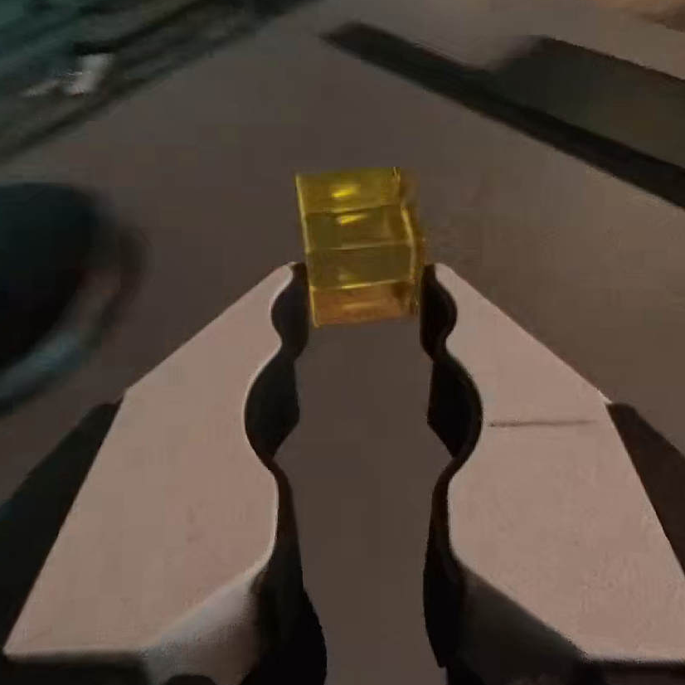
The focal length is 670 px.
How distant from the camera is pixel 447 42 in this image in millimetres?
620

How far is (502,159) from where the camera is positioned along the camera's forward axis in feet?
1.612

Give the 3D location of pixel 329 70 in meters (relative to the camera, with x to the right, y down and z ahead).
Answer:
(-0.010, -0.260, 0.634)

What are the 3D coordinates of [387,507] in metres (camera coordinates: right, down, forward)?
(0.024, 0.082, 0.334)

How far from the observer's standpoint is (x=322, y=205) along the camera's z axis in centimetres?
14.2

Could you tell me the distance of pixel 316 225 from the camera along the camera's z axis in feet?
0.459

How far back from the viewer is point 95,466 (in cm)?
8.6

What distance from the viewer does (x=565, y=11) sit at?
61.8cm

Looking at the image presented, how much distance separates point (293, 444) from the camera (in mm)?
370

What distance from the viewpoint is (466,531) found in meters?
0.076

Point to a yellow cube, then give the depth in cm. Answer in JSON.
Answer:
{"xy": [355, 247], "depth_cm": 13.6}
